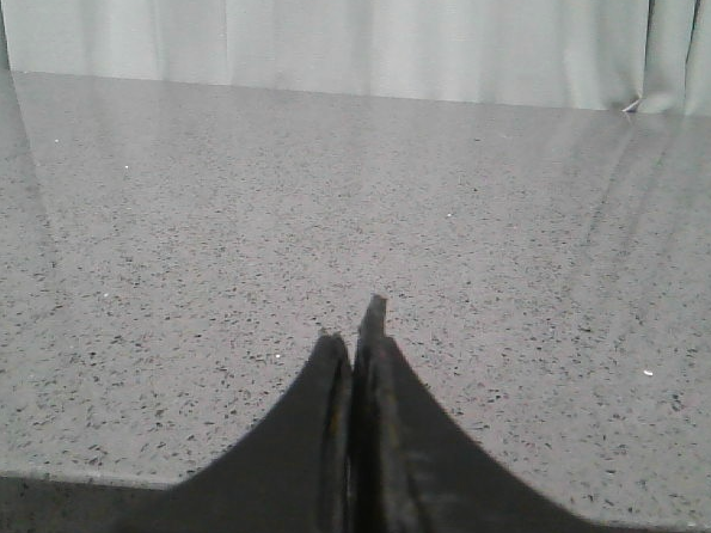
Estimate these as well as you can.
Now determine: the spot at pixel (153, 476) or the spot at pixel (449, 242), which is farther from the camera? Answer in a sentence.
From the camera's viewpoint, the farther of the spot at pixel (153, 476) and the spot at pixel (449, 242) is the spot at pixel (449, 242).
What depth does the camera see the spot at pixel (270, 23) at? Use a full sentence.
The camera's distance to the spot at pixel (270, 23) comes out to 72.1 cm.
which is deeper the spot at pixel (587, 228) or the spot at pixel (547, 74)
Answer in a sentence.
Checking the spot at pixel (587, 228) against the spot at pixel (547, 74), the farther from the camera turns out to be the spot at pixel (547, 74).
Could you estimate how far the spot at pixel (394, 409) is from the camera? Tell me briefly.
The spot at pixel (394, 409) sits 8.9 cm from the camera.
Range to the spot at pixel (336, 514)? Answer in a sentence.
The scene depth at the spot at pixel (336, 514) is 6.9 cm.
